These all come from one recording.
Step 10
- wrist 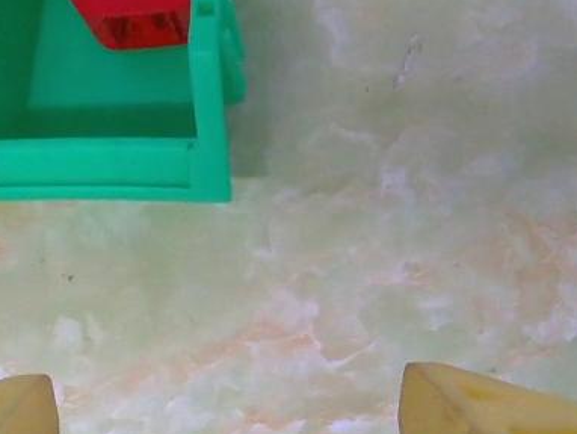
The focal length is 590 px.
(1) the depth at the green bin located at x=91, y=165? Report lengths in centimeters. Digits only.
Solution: 23
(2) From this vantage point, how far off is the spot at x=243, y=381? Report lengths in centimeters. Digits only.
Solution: 25
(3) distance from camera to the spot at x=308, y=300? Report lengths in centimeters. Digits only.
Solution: 25
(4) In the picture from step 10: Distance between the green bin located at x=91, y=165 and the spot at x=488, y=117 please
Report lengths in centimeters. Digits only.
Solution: 17
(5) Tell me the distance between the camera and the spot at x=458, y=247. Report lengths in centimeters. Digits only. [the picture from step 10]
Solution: 25
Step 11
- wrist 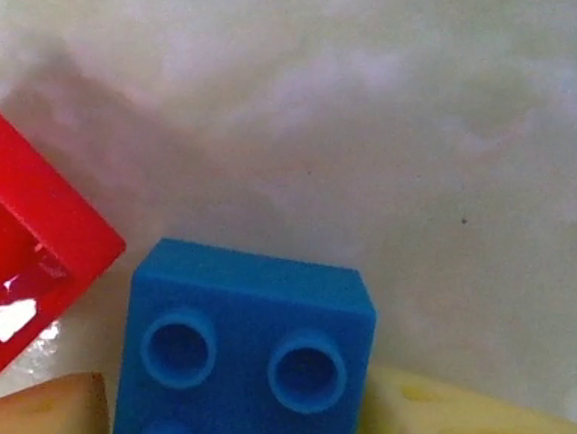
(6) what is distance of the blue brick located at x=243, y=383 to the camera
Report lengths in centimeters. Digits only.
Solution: 8
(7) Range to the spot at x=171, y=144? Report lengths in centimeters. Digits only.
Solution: 9
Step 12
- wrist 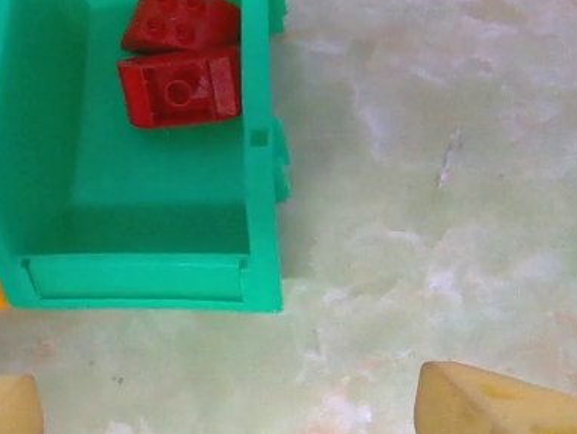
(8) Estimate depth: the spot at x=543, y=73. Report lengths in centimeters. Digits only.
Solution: 28
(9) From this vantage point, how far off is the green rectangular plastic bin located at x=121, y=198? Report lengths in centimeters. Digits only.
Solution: 29
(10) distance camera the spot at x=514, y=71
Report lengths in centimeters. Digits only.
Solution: 29
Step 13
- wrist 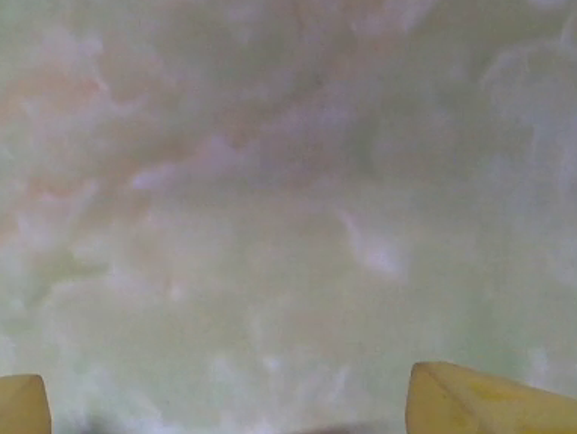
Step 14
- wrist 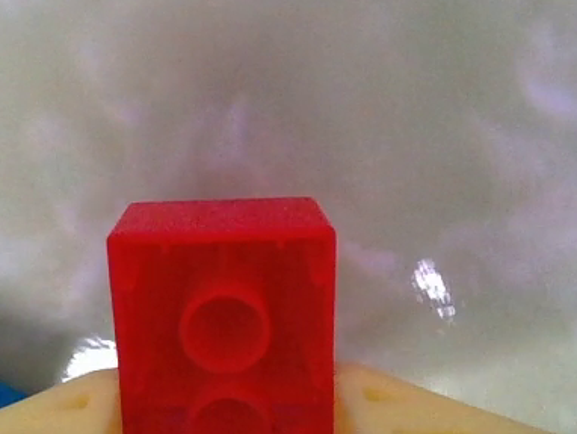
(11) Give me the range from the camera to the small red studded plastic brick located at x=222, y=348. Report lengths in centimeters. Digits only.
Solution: 8
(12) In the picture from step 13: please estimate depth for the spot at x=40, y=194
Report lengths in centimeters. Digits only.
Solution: 18
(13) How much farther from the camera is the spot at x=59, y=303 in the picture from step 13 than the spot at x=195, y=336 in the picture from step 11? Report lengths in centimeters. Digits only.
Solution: 11
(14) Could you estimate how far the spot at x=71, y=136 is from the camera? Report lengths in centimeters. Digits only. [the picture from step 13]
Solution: 18
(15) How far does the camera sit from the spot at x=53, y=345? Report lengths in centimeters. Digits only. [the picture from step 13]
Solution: 18
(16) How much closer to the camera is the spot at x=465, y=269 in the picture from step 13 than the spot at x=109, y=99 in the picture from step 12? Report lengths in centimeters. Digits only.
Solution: 11
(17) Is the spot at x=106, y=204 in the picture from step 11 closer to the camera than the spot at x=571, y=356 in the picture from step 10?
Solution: Yes
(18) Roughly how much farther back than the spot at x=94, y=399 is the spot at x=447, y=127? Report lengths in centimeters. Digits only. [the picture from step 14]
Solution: 3
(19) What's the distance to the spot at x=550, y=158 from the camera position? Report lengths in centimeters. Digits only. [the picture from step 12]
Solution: 28
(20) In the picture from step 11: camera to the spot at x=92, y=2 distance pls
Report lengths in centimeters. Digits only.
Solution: 9
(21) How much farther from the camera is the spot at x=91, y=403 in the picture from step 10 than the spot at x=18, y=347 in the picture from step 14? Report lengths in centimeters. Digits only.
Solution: 13
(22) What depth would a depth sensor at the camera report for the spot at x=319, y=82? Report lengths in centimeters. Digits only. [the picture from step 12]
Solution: 29
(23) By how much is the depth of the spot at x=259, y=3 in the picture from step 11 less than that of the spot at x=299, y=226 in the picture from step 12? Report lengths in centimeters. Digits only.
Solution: 19
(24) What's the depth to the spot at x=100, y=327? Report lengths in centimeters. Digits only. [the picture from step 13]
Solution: 18
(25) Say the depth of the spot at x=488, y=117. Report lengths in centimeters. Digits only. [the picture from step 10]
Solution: 26
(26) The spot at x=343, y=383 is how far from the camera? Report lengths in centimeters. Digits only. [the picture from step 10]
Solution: 25
